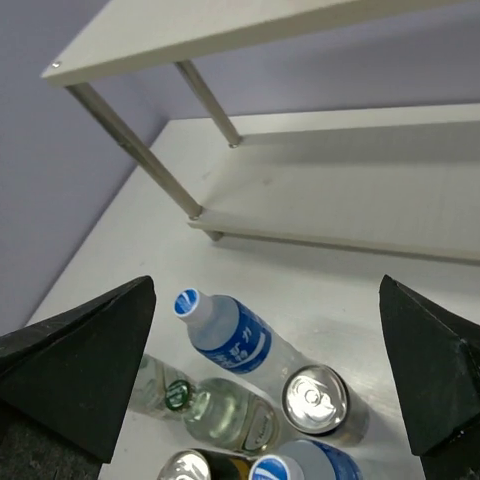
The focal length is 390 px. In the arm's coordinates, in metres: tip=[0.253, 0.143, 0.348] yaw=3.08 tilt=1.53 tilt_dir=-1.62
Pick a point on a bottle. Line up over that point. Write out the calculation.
Bottle: pixel (225, 330)
Spot straight below the gripper: (422, 443)
Error right in the picture: about -0.132 m
Error up in the picture: about 0.078 m
Picture right, in the arm's axes = (cos(yaw), sin(yaw)) = (cos(3.08), sin(3.08)) = (-0.998, 0.062)
Picture up, in the arm's axes = (-sin(yaw), cos(yaw)) = (-0.062, -0.998)
Move = error right * picture right + error up * picture up = -0.132 * (-0.998, 0.062) + 0.078 * (-0.062, -0.998) = (0.127, -0.086) m
Goal = tip + move = (0.253, 0.143) + (0.127, -0.086) = (0.380, 0.057) m
Distance to move = sqrt(0.127^2 + (-0.086)^2) = 0.153 m
Lined up to begin with (within 0.02 m)? 0.153 >= 0.02, so no
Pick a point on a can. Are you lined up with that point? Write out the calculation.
Can: pixel (321, 405)
Spot straight below the gripper: (422, 443)
Error right in the picture: about -0.052 m
Error up in the picture: about 0.008 m
Picture right, in the arm's axes = (cos(yaw), sin(yaw)) = (cos(3.08), sin(3.08)) = (-0.998, 0.062)
Picture up, in the arm's axes = (-sin(yaw), cos(yaw)) = (-0.062, -0.998)
Move = error right * picture right + error up * picture up = -0.052 * (-0.998, 0.062) + 0.008 * (-0.062, -0.998) = (0.051, -0.011) m
Goal = tip + move = (0.253, 0.143) + (0.051, -0.011) = (0.304, 0.132) m
Distance to move = sqrt(0.051^2 + (-0.011)^2) = 0.052 m
Lined up (within 0.02 m)? 0.052 >= 0.02, so no
